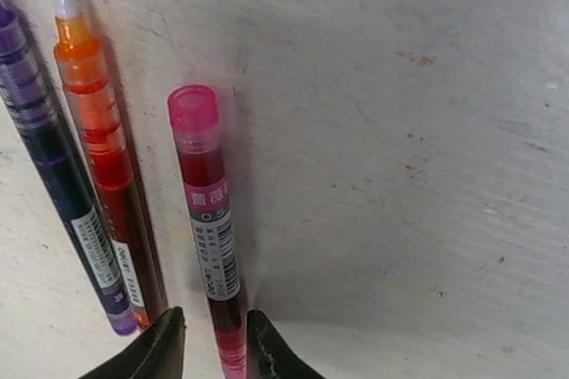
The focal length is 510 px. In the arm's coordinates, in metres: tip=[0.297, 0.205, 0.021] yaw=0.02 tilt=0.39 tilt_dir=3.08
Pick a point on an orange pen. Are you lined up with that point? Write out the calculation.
Orange pen: at (81, 57)
Where the gripper would land: (213, 319)
Offset right in the picture ≈ -0.022 m
Offset up in the picture ≈ 0.077 m
Picture right, in the arm's axes = (cos(yaw), sin(yaw)) = (cos(0.02), sin(0.02)) = (1.000, 0.020)
Picture up, in the arm's axes = (-sin(yaw), cos(yaw)) = (-0.020, 1.000)
Move = offset right × picture right + offset up × picture up = -0.022 × (1.000, 0.020) + 0.077 × (-0.020, 1.000) = (-0.024, 0.077) m
Goal = tip + move = (0.297, 0.205) + (-0.024, 0.077) = (0.273, 0.282) m
Length of the move = √((-0.024)² + 0.077²) = 0.081 m
Lined up (within 0.02 m)? 0.081 ≥ 0.02, so no
